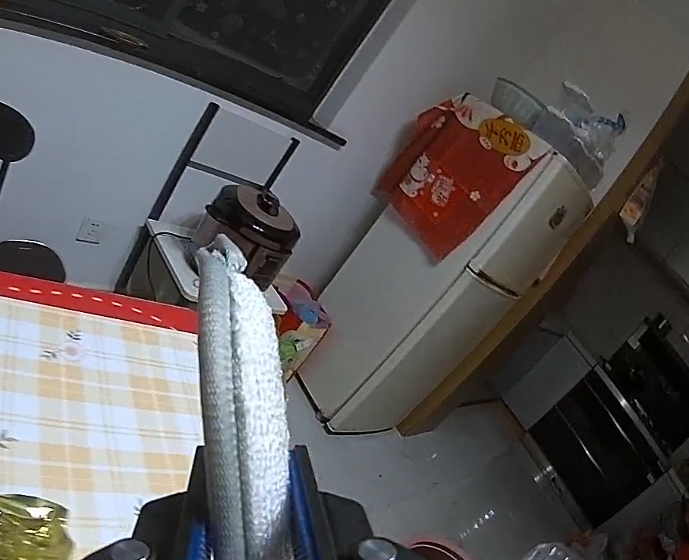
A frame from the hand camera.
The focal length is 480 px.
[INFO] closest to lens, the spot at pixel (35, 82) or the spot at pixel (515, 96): the spot at pixel (35, 82)
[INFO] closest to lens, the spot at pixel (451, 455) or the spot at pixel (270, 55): the spot at pixel (270, 55)
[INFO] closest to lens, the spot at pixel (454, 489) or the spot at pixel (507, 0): the spot at pixel (507, 0)
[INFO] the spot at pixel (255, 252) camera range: 1.29 metres
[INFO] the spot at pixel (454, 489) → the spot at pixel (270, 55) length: 2.03 metres
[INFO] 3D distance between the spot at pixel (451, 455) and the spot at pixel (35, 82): 2.42 metres
